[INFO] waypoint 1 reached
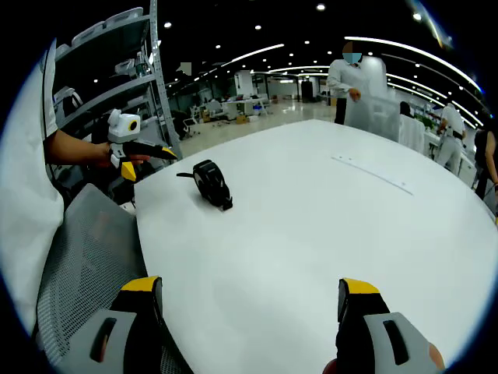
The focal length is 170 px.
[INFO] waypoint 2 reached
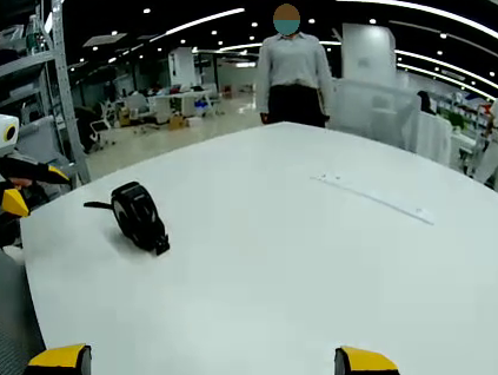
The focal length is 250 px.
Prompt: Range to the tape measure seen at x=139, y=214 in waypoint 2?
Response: 0.32m

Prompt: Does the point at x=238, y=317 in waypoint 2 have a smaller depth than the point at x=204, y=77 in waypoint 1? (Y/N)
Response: Y

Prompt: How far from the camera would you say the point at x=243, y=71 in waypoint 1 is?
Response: 4.56m

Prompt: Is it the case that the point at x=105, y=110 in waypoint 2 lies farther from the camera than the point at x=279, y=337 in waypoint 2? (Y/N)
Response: Y

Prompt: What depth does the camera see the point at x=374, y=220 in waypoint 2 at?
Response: 0.39m

